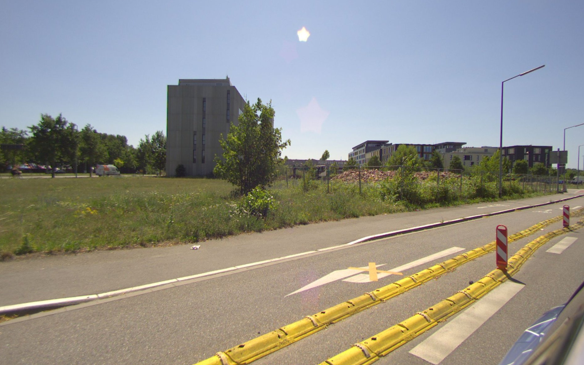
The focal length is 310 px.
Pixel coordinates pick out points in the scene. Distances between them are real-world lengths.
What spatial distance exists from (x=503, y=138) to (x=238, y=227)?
2233cm

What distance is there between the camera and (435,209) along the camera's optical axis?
46.9ft

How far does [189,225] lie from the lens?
7.26 m

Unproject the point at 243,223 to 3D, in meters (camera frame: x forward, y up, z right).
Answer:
(8.11, -1.05, -1.28)

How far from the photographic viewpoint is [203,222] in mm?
7723

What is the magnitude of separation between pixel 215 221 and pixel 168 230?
4.02 ft

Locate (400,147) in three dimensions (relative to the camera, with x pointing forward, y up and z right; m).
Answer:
(71.68, 7.82, 25.12)

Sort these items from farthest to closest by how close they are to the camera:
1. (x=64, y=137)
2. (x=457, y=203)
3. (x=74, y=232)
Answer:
(x=64, y=137), (x=457, y=203), (x=74, y=232)

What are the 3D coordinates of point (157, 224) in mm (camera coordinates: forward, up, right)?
(7716, -1023, -3377)

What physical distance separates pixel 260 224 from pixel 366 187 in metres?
12.1

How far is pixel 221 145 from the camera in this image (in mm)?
16773

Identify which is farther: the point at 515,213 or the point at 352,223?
the point at 515,213

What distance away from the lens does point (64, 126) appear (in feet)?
168

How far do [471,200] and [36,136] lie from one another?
61339 millimetres

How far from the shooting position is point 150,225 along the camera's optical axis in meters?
7.71

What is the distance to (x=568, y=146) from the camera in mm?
41392

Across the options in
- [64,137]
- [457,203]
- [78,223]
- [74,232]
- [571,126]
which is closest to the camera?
[74,232]

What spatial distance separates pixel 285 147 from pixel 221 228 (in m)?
9.98

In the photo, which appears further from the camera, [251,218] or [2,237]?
[251,218]

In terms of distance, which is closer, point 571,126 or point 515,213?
point 515,213

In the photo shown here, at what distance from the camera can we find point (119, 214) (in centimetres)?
908

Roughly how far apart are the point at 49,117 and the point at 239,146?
2053 inches

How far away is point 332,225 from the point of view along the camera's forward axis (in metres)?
9.11
